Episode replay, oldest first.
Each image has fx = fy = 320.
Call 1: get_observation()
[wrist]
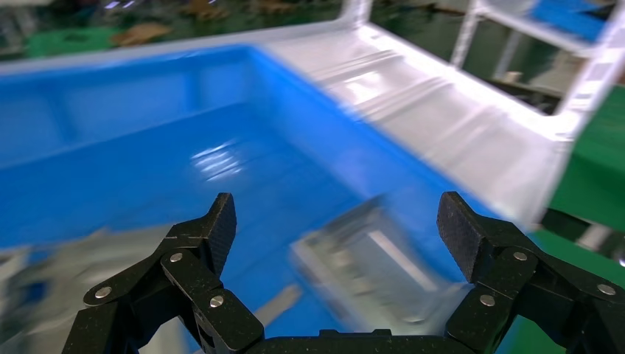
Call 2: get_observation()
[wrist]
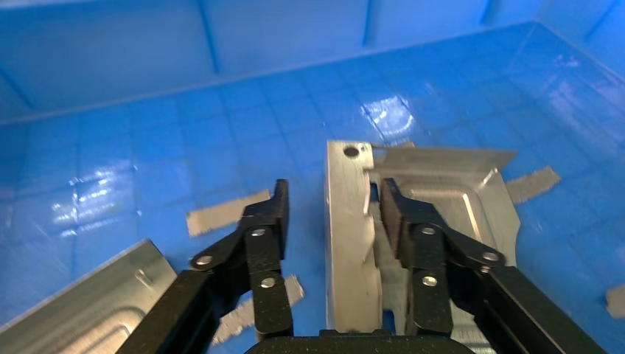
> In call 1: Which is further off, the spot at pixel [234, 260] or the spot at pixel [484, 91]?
spot at pixel [484, 91]
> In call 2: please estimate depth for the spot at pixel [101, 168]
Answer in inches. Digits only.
12
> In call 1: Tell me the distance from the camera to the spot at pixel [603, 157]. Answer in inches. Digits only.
41
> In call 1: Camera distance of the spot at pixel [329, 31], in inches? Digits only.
26
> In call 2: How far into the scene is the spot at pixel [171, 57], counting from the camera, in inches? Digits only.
13
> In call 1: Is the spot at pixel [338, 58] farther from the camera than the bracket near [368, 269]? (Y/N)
Y
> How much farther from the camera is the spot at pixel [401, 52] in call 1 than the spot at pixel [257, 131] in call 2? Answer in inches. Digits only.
11
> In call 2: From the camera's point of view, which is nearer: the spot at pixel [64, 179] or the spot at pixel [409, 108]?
spot at pixel [64, 179]
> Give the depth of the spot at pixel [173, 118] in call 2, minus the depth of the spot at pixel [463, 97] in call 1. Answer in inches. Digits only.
-7
